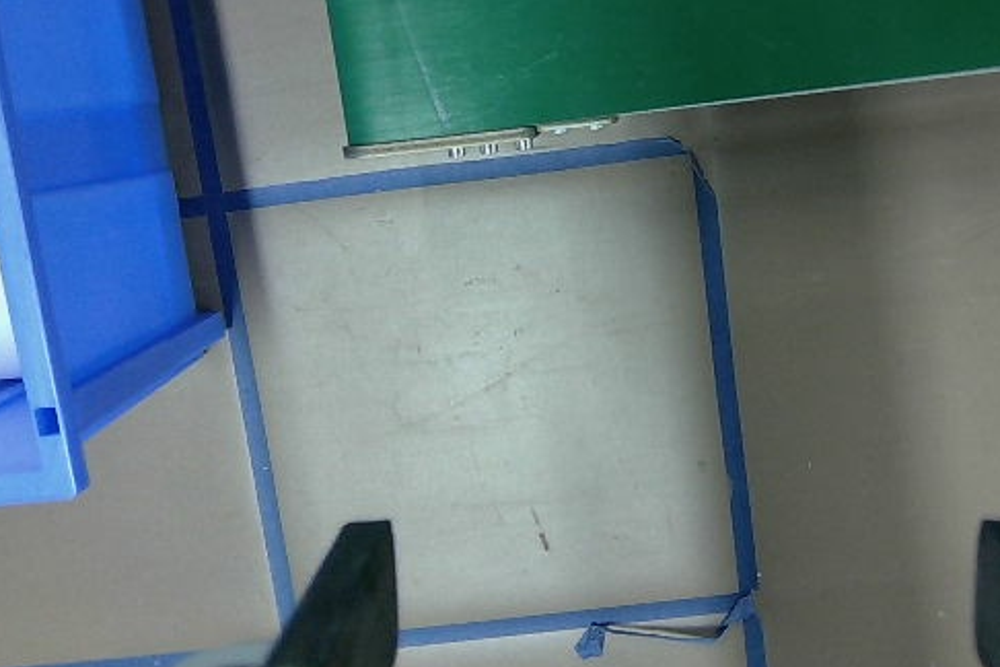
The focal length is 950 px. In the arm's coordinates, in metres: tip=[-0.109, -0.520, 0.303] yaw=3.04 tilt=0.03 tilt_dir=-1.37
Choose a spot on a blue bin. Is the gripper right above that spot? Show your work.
Blue bin: at (91, 322)
Going straight down, the gripper lands at: (656, 260)
Gap right in the image ≈ -0.227 m
Gap up in the image ≈ -0.006 m
Image right, in the arm's axes = (cos(yaw), sin(yaw)) = (cos(3.04), sin(3.04)) = (-0.995, 0.101)
Image up, in the arm's axes = (-sin(yaw), cos(yaw)) = (-0.101, -0.995)
Move = gap right × image right + gap up × image up = -0.227 × (-0.995, 0.101) + (-0.006) × (-0.101, -0.995) = (0.226, -0.017) m
New position = tip + move = (-0.109, -0.520) + (0.226, -0.017) = (0.117, -0.537) m
Distance to move = √(0.226² + (-0.017)²) = 0.227 m
Lined up (within 0.02 m)? 0.227 ≥ 0.02, so no
